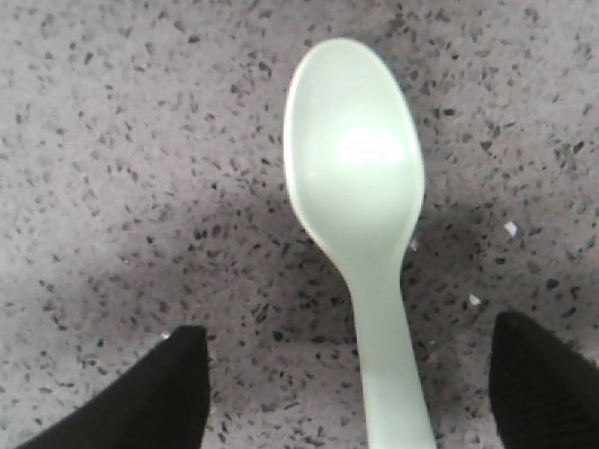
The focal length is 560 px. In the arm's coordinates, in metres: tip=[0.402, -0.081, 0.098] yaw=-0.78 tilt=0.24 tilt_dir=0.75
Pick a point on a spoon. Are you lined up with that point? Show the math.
Spoon: pixel (351, 149)
Going straight down, the gripper lands at: (344, 310)
Offset right in the image ≈ 0.001 m
Offset up in the image ≈ 0.043 m
Image right, in the arm's axes = (cos(yaw), sin(yaw)) = (cos(-0.78), sin(-0.78)) = (0.711, -0.703)
Image up, in the arm's axes = (-sin(yaw), cos(yaw)) = (0.703, 0.711)
Move = offset right × image right + offset up × image up = 0.001 × (0.711, -0.703) + 0.043 × (0.703, 0.711) = (0.031, 0.030) m
Goal = tip + move = (0.402, -0.081) + (0.031, 0.030) = (0.433, -0.051) m
Length of the move = √(0.031² + 0.030²) = 0.043 m
Lined up (within 0.02 m)? 0.043 ≥ 0.02, so no
